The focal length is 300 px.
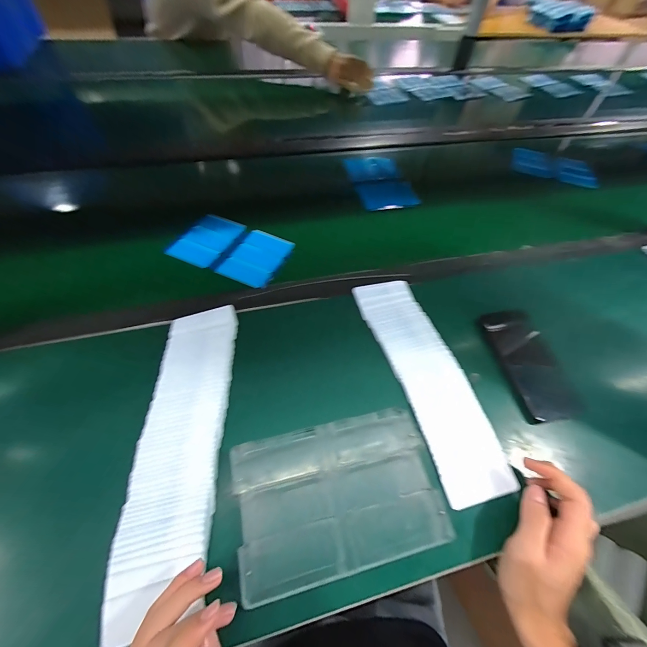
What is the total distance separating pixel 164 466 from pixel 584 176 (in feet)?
3.142

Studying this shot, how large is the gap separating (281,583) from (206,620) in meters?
0.078

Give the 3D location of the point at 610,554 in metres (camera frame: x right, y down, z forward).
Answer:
(0.608, 0.489, 0.627)

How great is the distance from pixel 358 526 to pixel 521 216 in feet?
2.905

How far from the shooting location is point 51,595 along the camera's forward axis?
1.557 ft

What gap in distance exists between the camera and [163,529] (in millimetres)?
278

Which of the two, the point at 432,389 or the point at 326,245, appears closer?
the point at 432,389

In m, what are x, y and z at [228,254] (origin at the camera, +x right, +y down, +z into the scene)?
(-0.159, -0.115, 0.495)

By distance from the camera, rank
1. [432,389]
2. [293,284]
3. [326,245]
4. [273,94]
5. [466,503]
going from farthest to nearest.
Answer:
[273,94]
[326,245]
[293,284]
[432,389]
[466,503]

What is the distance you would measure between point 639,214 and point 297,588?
36.09 inches

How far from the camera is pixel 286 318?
417 mm

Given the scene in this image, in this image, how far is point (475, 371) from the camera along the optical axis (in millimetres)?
398

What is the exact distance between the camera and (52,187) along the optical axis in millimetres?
1006

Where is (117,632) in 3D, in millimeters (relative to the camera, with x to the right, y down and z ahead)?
(-170, 255, 244)

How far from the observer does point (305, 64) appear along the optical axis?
0.889 meters

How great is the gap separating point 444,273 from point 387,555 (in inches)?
15.77

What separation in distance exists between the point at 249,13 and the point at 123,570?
1.276 metres

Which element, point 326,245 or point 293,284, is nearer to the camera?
point 293,284

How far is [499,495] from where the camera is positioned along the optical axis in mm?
318

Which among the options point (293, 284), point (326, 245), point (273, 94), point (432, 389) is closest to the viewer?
point (432, 389)

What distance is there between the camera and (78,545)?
1.695ft

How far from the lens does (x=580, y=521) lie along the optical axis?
0.266 metres

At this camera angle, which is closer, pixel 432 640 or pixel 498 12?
pixel 432 640
